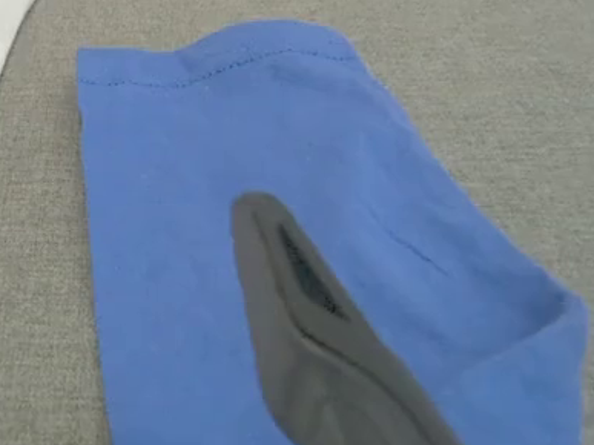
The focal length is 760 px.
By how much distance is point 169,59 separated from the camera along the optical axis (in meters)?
0.267

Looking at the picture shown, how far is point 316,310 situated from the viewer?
0.094 m

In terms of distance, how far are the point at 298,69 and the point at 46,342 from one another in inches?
4.84

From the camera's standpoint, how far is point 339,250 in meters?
0.216

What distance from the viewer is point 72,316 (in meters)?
0.195

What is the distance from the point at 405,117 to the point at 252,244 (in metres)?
0.162

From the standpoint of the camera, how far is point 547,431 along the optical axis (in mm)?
199

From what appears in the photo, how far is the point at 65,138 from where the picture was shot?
0.244 metres

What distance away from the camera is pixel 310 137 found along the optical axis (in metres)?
0.242

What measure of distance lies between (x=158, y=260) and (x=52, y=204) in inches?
1.58

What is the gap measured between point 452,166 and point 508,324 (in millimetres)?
57

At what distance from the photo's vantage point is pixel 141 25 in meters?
0.302

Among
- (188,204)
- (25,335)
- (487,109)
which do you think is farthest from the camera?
(487,109)

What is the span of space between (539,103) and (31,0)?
0.200 metres

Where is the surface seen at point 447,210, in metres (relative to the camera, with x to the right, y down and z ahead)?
(0.040, -0.004, 0.235)

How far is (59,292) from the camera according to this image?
200mm

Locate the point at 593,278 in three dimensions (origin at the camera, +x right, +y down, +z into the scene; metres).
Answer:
(0.074, 0.013, 0.232)

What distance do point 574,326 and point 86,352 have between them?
11.9cm

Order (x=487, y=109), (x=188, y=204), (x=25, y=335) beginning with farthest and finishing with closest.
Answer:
1. (x=487, y=109)
2. (x=188, y=204)
3. (x=25, y=335)

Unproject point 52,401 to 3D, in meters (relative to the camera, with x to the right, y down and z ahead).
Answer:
(-0.057, 0.044, 0.179)

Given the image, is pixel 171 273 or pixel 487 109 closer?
pixel 171 273

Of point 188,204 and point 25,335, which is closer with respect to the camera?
point 25,335
